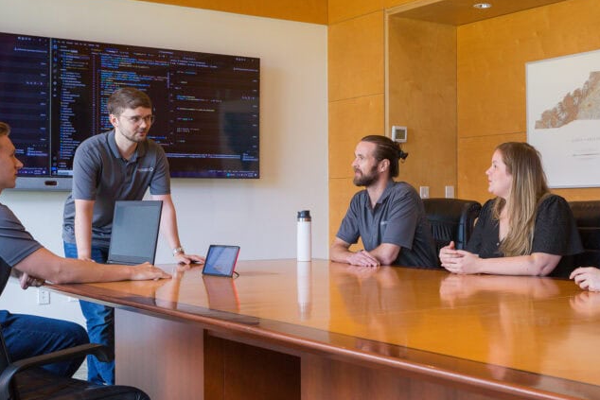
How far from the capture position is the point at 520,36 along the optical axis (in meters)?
6.03

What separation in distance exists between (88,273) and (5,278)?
0.28 m

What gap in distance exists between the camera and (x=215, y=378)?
2.75 m

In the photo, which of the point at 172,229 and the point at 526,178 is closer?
the point at 526,178

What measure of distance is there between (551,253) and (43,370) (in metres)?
1.75

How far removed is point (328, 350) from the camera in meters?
1.45

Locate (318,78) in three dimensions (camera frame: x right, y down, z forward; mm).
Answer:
(149, -968, 6758)

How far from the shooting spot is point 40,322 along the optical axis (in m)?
2.95

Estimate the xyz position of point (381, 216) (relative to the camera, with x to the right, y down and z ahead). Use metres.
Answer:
(0.37, 0.07, 3.80)

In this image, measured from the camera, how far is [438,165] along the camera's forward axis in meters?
6.43

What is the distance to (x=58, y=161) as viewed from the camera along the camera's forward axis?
5.47 meters

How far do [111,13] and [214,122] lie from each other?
101 centimetres

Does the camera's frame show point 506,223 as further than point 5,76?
No

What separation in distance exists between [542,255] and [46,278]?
1697 millimetres

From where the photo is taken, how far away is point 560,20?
5724mm

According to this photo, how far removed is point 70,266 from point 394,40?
4.05m

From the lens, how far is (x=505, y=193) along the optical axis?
3295mm

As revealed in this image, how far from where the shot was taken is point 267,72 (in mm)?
6487

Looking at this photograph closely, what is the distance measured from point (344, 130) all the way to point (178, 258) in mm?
3240

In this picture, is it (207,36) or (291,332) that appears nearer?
(291,332)

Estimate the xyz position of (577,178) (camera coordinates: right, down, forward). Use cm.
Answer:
(189, -15, 564)

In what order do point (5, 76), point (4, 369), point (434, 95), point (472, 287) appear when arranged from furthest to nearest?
point (434, 95), point (5, 76), point (472, 287), point (4, 369)

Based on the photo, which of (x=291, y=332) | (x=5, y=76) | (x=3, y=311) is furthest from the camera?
(x=5, y=76)
